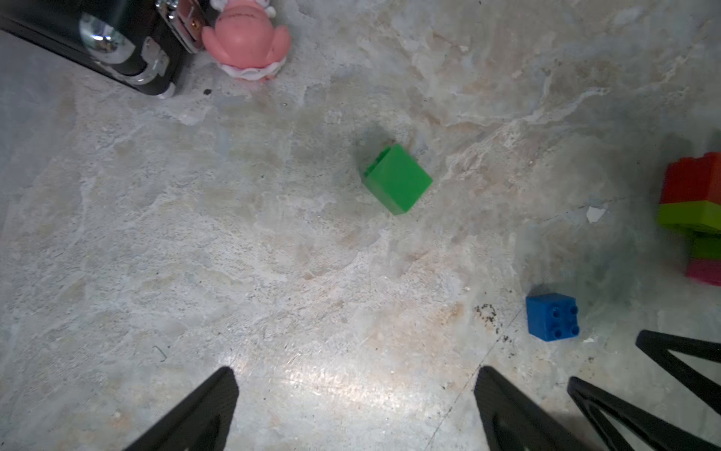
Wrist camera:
Between point (185, 407) and point (339, 431), the one more in the foreground is point (185, 407).
A string stretched from point (573, 274) to point (581, 400) would measure 105 mm.
Point (581, 400) appears at a camera distance of 177 mm.
As the crow flies, point (487, 356) to point (295, 30) is 311 mm.
